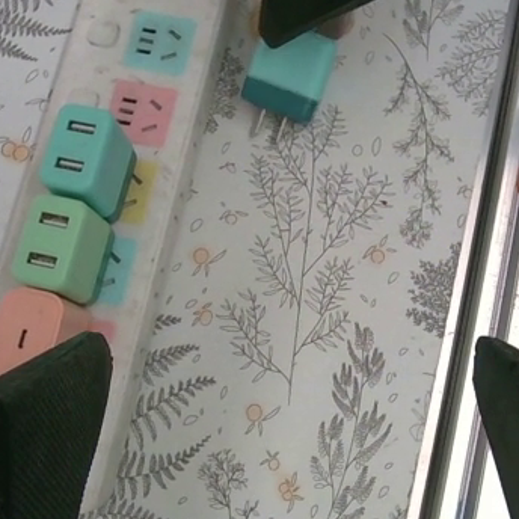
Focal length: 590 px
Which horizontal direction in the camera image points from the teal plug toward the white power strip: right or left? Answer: left
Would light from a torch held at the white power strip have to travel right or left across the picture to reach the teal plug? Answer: right
